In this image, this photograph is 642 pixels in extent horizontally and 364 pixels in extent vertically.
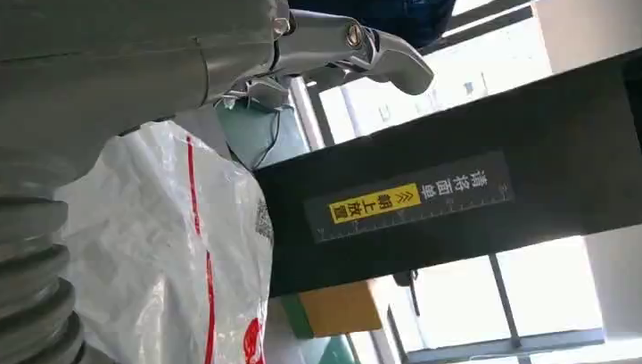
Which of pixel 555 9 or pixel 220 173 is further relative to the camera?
pixel 555 9

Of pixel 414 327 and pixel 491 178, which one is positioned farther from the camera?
pixel 414 327

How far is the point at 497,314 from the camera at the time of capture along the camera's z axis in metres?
2.87

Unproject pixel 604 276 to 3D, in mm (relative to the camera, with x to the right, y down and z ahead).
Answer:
(1709, 567, 2209)

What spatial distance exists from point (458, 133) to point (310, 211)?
0.578 ft

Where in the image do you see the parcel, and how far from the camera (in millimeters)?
(168, 255), 247 millimeters

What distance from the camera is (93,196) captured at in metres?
0.25

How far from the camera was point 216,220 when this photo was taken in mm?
295

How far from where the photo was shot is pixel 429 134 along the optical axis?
376 mm

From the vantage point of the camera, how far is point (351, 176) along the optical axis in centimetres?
40.4

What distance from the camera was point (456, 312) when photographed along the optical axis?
2985 millimetres

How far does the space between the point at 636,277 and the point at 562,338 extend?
81.0cm

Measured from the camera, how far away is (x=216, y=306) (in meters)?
0.26

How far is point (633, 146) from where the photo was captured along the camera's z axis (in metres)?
0.33

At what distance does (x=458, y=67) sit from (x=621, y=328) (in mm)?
1938

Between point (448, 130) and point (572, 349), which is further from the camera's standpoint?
point (572, 349)

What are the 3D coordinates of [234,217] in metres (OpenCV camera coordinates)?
(-0.069, 0.028, 0.308)

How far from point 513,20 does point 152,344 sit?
110.02 inches
